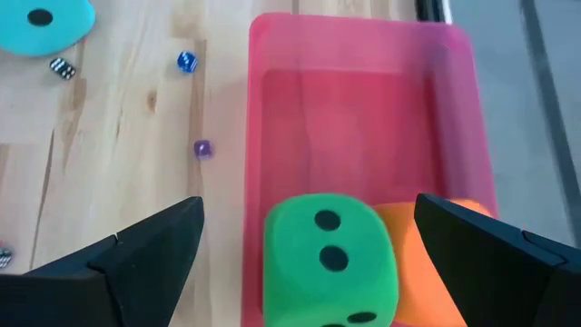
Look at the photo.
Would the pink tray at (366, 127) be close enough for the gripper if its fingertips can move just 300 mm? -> Yes
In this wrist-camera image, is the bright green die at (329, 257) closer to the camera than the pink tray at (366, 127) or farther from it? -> Closer
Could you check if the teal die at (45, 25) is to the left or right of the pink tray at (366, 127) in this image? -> Left
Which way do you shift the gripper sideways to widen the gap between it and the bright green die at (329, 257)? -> Left
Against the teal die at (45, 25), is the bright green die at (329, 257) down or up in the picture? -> Down
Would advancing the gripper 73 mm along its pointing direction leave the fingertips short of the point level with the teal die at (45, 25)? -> Yes
